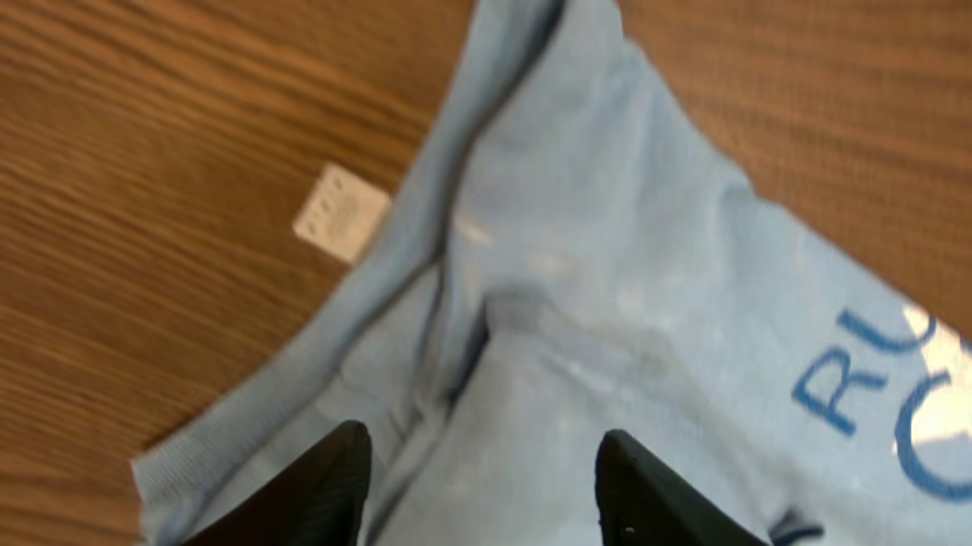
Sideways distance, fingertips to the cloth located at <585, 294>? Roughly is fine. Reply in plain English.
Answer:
Seen from the wrist camera, the cloth located at <585, 294> is offset from the fingertips by 3cm to the right.
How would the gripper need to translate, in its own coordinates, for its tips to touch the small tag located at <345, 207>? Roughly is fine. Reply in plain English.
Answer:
The gripper-frame move from the fingertips to the small tag located at <345, 207> is 5cm to the left, 2cm up and 9cm forward.
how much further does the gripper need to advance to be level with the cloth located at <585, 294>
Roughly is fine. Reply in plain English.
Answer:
The forward offset of the cloth located at <585, 294> from the gripper's fingertips along the tool axis is 8cm.
